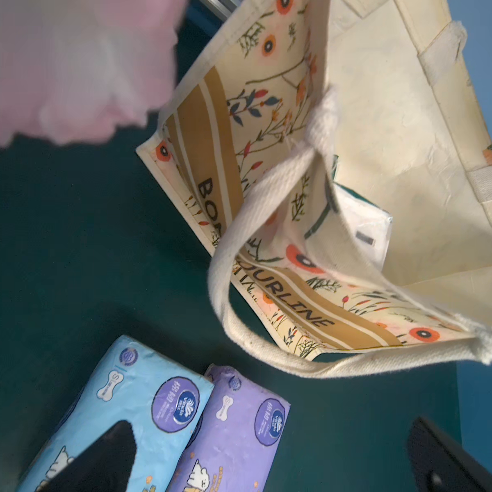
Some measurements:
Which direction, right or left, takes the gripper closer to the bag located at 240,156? left
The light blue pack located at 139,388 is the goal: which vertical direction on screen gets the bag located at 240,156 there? down
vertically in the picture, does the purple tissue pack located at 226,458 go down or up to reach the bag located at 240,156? up
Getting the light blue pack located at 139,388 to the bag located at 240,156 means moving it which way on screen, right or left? right
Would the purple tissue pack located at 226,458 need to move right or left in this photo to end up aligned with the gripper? right
